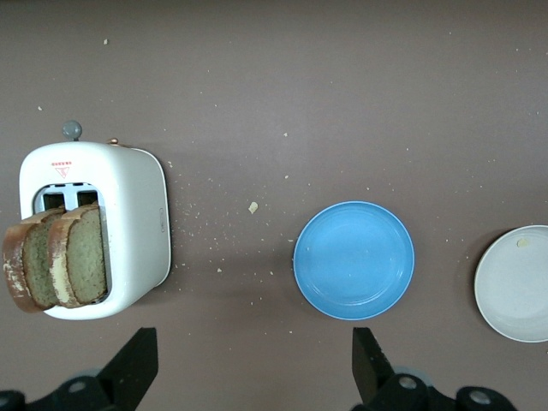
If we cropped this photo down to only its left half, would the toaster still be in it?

yes

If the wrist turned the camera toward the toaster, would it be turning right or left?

left

